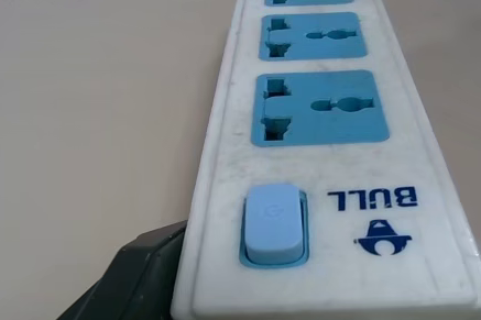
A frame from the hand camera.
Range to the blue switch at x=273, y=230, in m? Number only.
0.076
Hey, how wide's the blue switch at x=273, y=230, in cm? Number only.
1.0
